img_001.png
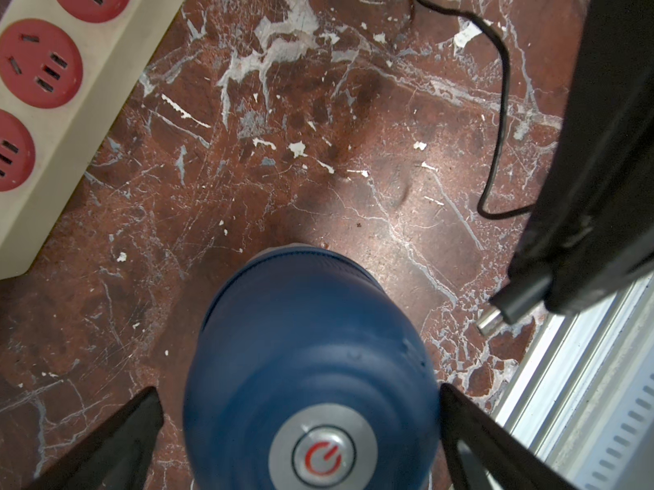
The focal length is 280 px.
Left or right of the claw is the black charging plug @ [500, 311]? Right
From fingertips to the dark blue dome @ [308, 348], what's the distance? 3.4cm
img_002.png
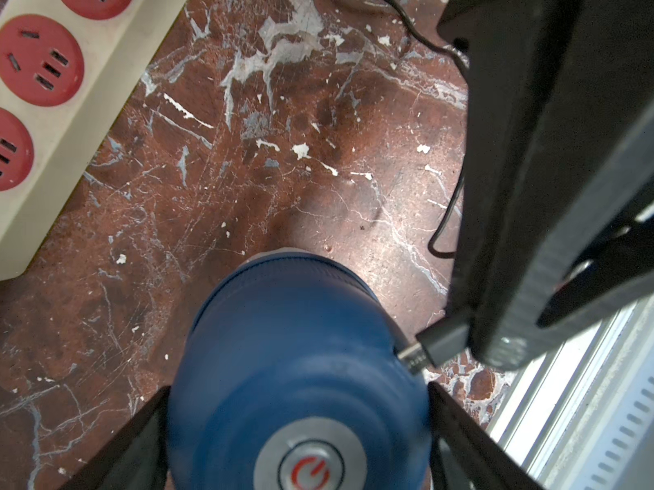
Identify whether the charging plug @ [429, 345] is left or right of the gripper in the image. Right
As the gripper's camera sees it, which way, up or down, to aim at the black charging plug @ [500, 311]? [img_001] Up
